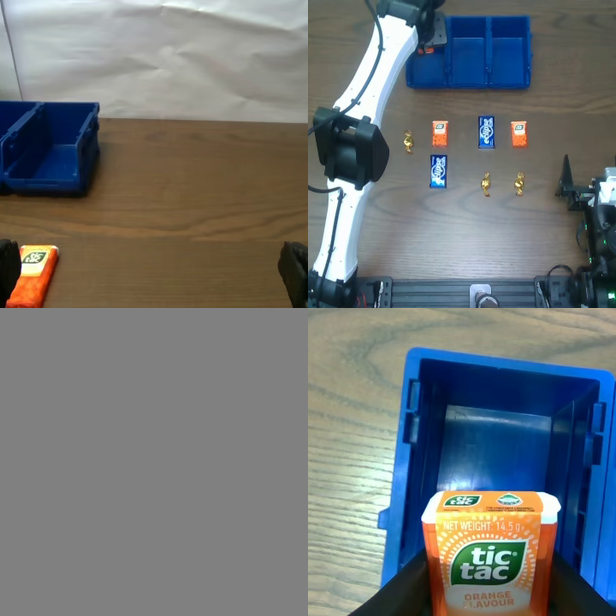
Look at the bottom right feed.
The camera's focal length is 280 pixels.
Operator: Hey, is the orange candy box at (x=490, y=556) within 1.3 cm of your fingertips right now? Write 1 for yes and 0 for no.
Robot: 0
